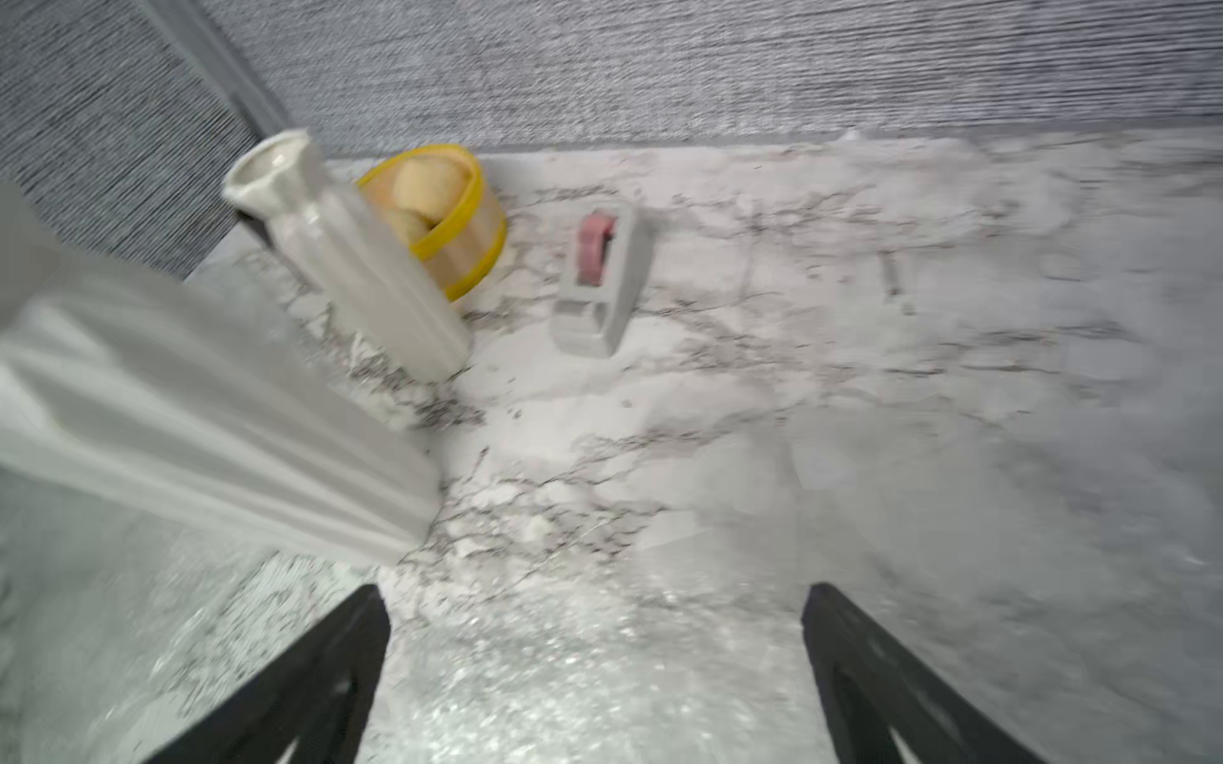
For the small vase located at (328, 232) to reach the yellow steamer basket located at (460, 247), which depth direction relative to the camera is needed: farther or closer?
Farther
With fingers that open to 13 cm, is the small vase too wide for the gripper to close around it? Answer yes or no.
No
